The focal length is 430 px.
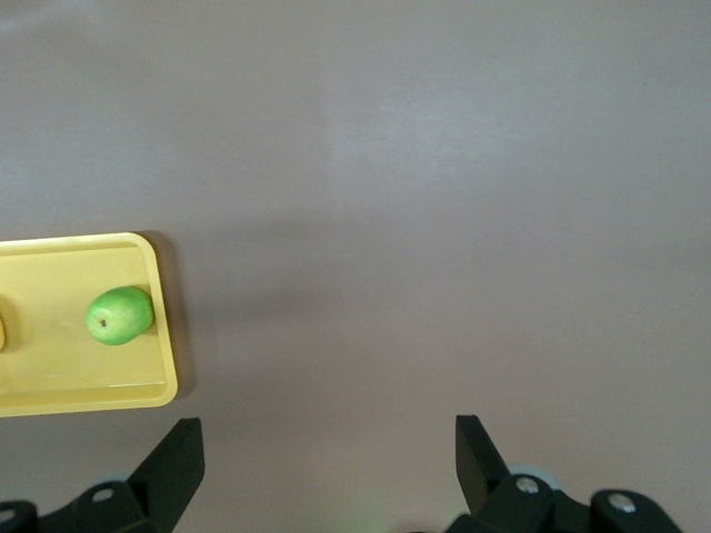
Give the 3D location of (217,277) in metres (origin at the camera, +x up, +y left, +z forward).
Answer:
(-0.013, 0.206, 0.629)

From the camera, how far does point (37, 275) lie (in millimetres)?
625

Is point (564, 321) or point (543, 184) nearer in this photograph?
point (543, 184)

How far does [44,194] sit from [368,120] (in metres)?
0.47

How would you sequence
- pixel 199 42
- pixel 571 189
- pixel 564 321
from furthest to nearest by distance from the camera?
pixel 564 321, pixel 571 189, pixel 199 42

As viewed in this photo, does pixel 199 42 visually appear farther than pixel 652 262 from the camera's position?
No

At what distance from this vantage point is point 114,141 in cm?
58.8

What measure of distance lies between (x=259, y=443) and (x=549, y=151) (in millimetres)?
620

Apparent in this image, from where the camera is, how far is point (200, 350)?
2.144 feet

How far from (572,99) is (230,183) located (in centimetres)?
48.2

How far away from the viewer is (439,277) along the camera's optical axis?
629 millimetres

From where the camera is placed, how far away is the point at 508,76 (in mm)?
570

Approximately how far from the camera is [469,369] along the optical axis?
66.0 centimetres

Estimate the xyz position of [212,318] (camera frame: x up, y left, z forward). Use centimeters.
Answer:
(-7.5, 21.7, 64.2)

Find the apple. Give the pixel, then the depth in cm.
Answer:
[118,315], 56.9 cm

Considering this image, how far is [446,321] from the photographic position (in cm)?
64.4

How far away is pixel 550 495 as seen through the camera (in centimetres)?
10.0

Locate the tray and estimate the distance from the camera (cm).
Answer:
(88, 393), 65.6 cm

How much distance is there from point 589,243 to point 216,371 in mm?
588
